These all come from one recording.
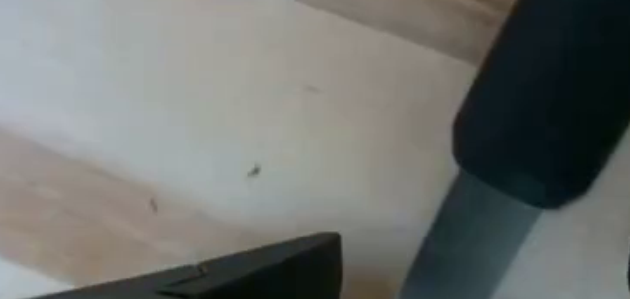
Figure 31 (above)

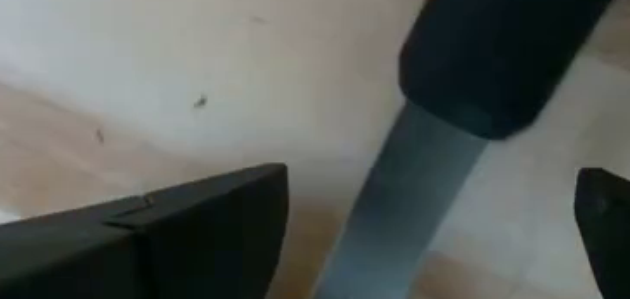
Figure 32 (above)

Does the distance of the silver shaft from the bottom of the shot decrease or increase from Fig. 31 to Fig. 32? Increase.
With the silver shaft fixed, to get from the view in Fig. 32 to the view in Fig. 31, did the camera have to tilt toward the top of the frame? Yes.
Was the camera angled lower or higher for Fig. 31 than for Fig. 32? Higher.
